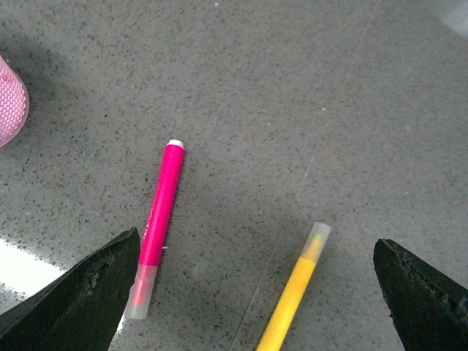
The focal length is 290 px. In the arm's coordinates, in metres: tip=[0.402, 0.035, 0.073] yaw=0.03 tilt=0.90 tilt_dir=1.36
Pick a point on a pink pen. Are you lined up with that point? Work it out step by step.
Pink pen: at (172, 157)
Spot straight below the gripper: (192, 262)
Offset right in the image ≈ -0.023 m
Offset up in the image ≈ 0.075 m
Image right, in the arm's axes = (cos(yaw), sin(yaw)) = (cos(0.03), sin(0.03)) = (1.000, 0.030)
Image up, in the arm's axes = (-sin(yaw), cos(yaw)) = (-0.030, 1.000)
Move = offset right · image right + offset up · image up = -0.023 · (1.000, 0.030) + 0.075 · (-0.030, 1.000) = (-0.025, 0.074) m
Target = tip + move = (0.402, 0.035) + (-0.025, 0.074) = (0.377, 0.109) m
Length of the move = √((-0.025)² + 0.074²) = 0.078 m
Lined up (within 0.02 m)? 0.078 ≥ 0.02, so no
